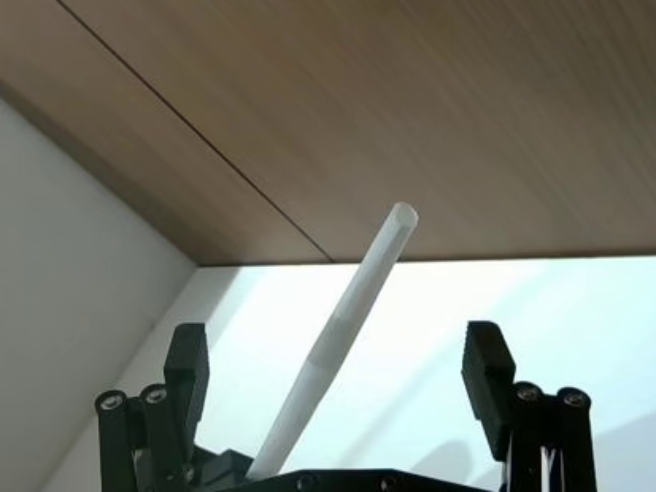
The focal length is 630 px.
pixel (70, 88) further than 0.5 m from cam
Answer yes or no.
yes
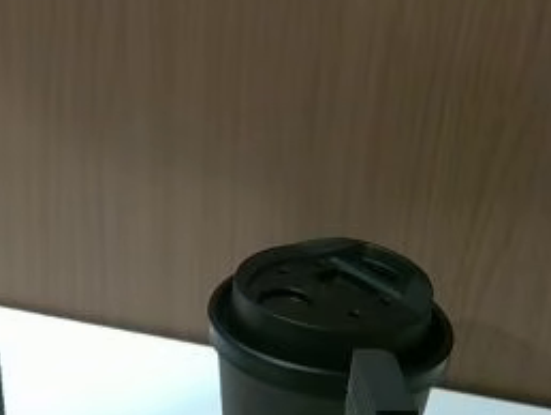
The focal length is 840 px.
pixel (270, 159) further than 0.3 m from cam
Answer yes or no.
yes
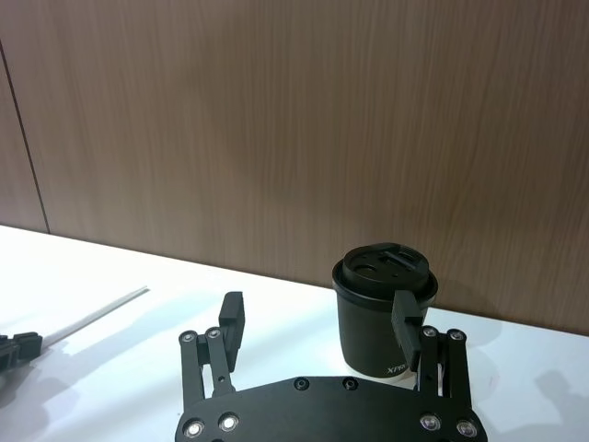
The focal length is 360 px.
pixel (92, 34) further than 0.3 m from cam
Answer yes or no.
yes
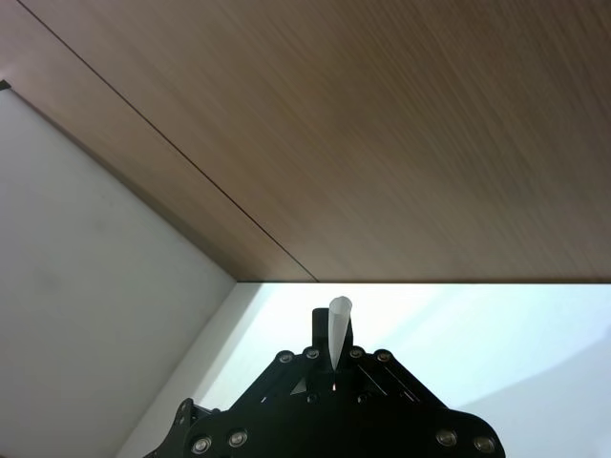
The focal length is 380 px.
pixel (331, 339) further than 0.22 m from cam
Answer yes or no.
no
